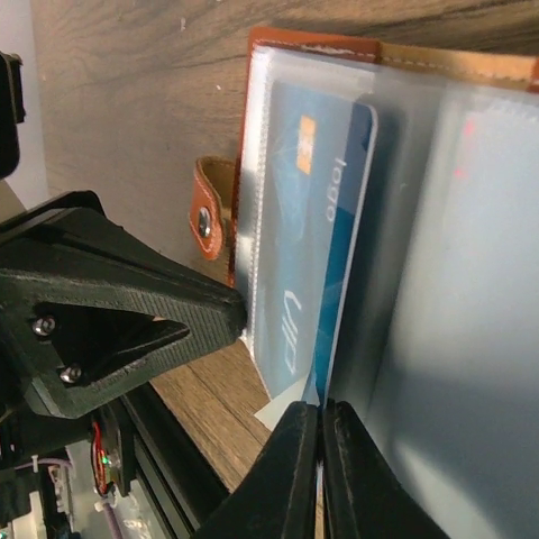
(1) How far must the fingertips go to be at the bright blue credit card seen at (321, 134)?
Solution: 6.3 cm
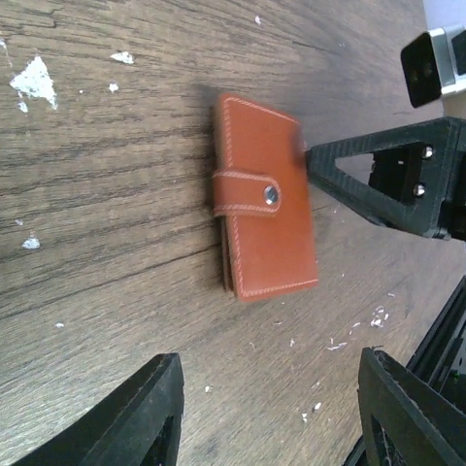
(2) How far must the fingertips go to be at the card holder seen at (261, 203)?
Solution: 11.5 cm
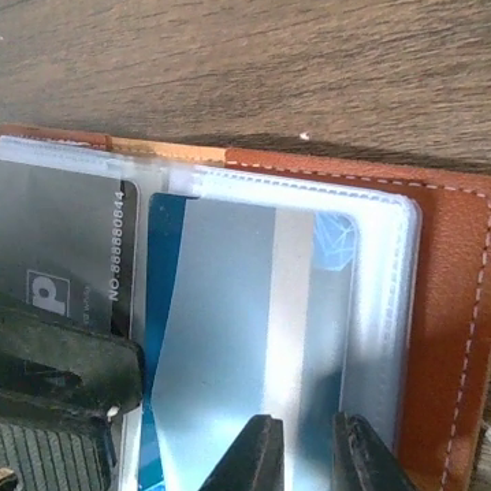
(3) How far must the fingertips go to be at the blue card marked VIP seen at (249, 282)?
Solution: 3.3 cm
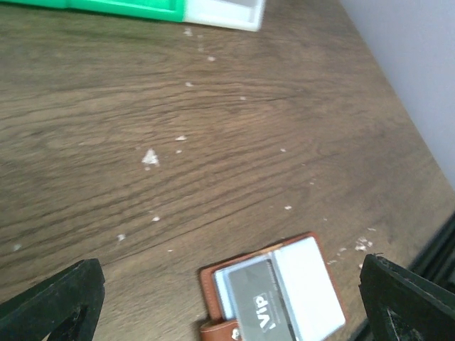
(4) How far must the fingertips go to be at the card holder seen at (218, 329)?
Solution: 15.6 cm
